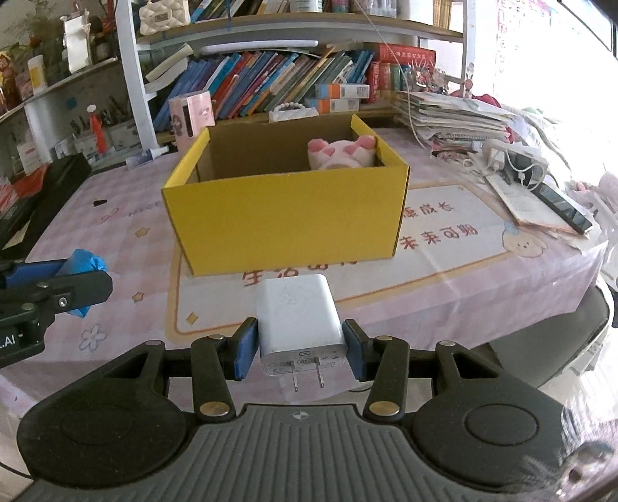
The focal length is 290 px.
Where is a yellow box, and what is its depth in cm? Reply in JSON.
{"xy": [243, 197], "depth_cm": 26.8}
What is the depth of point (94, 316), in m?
0.286
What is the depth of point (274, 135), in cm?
43.3
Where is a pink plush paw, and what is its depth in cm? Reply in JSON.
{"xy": [316, 145], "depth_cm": 33.9}
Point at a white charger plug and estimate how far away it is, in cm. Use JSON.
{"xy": [299, 326], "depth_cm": 12.3}
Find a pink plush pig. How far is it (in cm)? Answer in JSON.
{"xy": [340, 154], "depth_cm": 32.1}
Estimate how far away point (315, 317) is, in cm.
12.7
